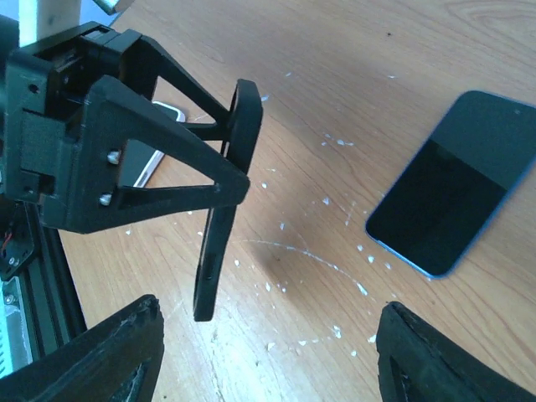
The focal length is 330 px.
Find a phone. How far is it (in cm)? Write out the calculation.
Location: (477, 155)
Edges: (401, 258), (517, 102)
Size in pixels = √((517 − 401)² + (258 − 102)²) = 194 px
Real size ≈ 14.7 cm
Depth = focal length × real size ÷ size in pixels = 330 × 14.7 ÷ 194 = 25.0 cm
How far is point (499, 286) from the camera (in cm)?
21.7
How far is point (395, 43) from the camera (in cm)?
32.1
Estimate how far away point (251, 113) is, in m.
0.157
